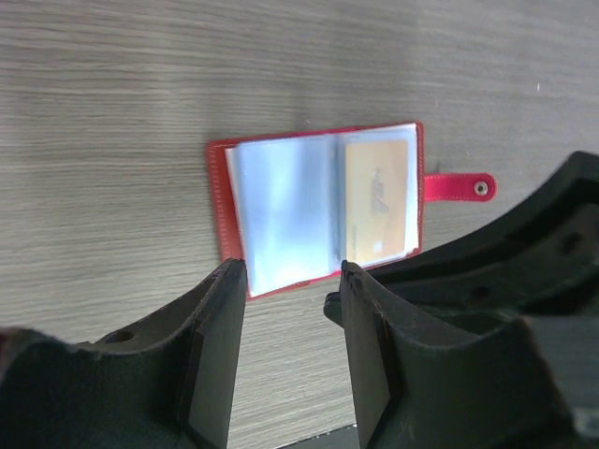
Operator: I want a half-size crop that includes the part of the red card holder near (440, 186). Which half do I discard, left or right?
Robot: left
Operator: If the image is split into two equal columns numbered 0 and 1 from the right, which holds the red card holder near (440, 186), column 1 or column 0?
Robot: column 0
